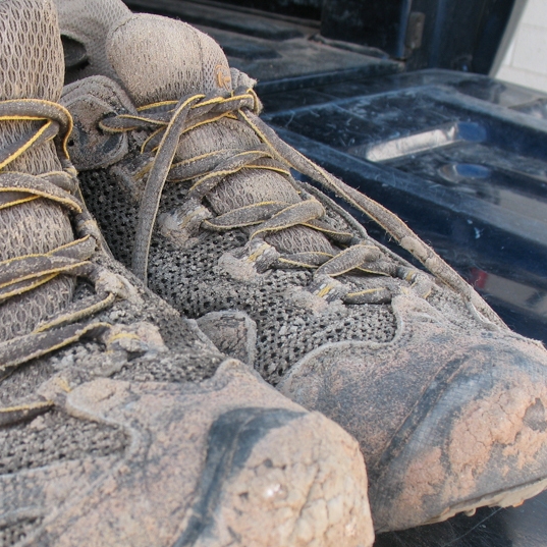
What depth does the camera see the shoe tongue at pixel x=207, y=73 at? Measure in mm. 457 millimeters
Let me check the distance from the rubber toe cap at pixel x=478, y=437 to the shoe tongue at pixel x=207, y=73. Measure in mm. 196 millimeters
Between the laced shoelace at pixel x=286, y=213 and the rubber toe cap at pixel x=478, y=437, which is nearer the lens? the rubber toe cap
